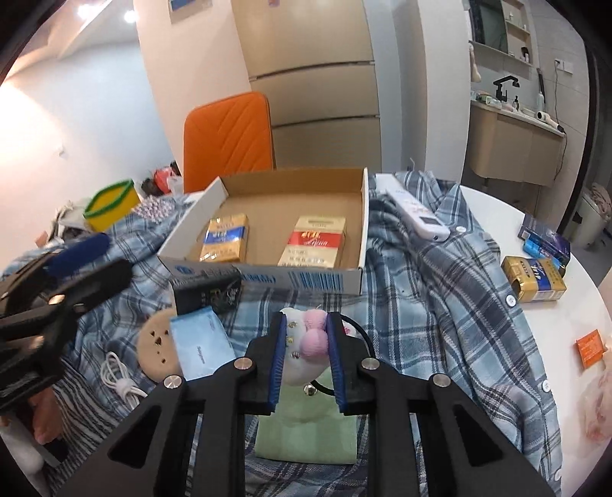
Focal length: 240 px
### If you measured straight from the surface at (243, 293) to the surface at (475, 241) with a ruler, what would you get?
0.257m

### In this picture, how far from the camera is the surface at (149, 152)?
2.499m

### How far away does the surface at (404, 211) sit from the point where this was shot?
0.257m

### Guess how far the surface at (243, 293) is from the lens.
0.241m

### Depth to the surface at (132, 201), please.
0.391m

